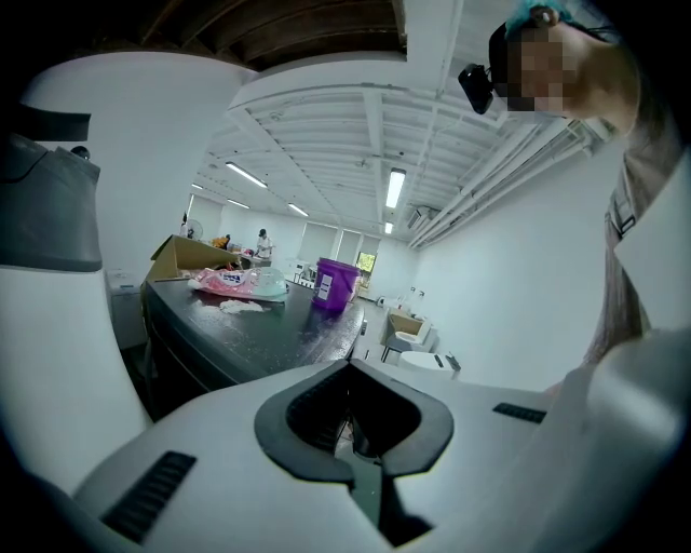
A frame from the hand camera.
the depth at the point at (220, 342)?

~0.208 m.

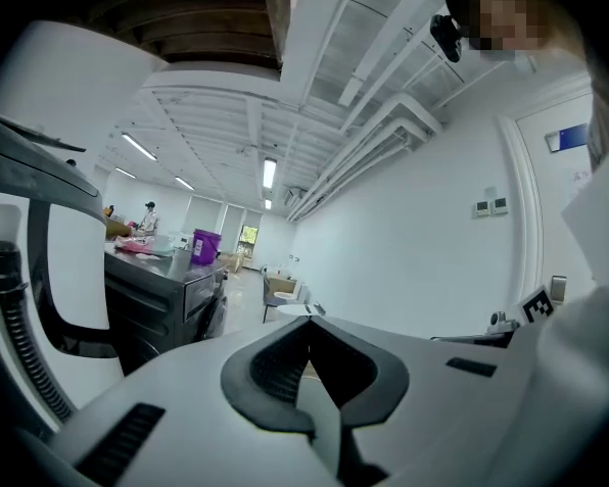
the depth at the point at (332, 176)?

~2.263 m.

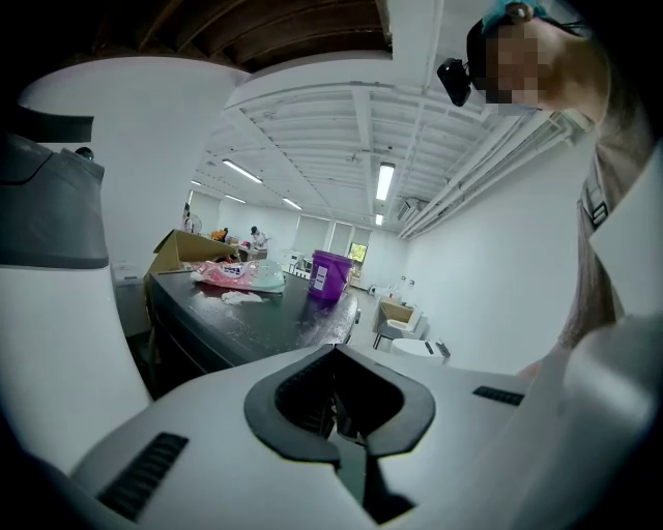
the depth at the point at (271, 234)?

~4.486 m.

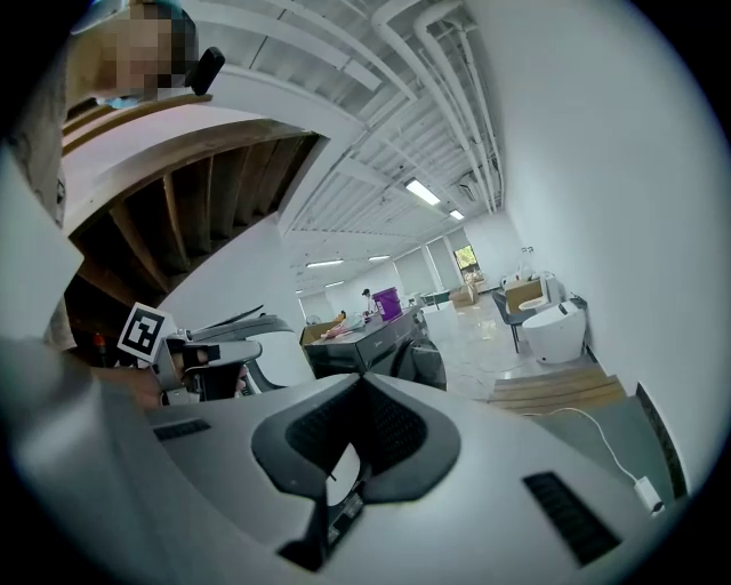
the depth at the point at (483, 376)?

~1.601 m.

